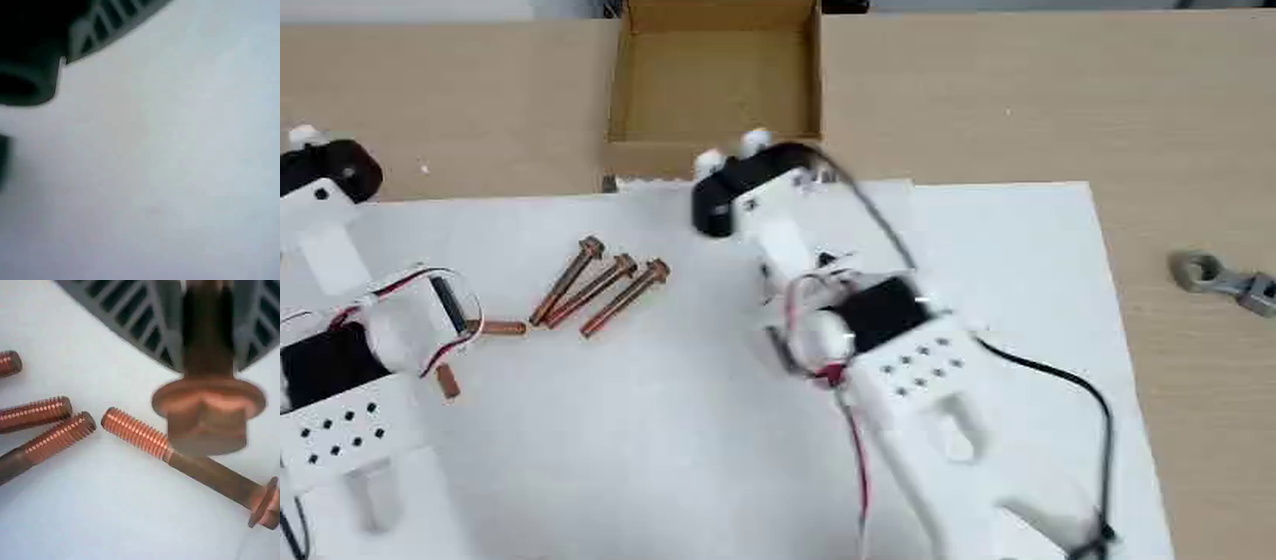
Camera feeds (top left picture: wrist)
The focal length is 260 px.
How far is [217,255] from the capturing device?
0.686 ft

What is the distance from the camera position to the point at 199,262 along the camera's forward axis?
0.209 m

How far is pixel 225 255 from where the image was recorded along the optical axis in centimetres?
20.9

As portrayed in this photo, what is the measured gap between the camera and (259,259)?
0.210 meters

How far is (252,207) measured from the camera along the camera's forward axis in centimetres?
20.9
